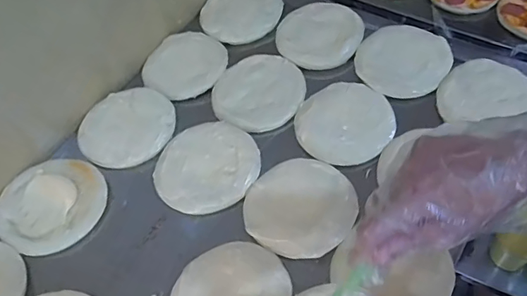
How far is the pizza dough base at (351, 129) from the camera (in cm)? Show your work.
Edge pixels: (293, 123), (396, 123)
Physical size ≈ 15.4 cm
Size in pixels = 396 − 293 = 103 px
Focal length ≈ 470 px
Depth = focal length × physical size ÷ size in pixels = 470 × 15.4 ÷ 103 = 70.3 cm
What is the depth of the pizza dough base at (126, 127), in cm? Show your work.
Edge pixels: (78, 127), (175, 127)
Physical size ≈ 15.1 cm
Size in pixels = 175 − 78 = 97 px
Depth = focal length × physical size ÷ size in pixels = 470 × 15.1 ÷ 97 = 73.2 cm
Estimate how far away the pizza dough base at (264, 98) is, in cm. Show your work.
Edge pixels: (211, 92), (306, 92)
Physical size ≈ 15.3 cm
Size in pixels = 306 − 211 = 95 px
Depth = focal length × physical size ÷ size in pixels = 470 × 15.3 ÷ 95 = 75.7 cm
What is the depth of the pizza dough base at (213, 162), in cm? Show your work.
Edge pixels: (154, 167), (261, 167)
Physical size ≈ 15.5 cm
Size in pixels = 261 − 154 = 107 px
Depth = focal length × physical size ÷ size in pixels = 470 × 15.5 ÷ 107 = 68.1 cm
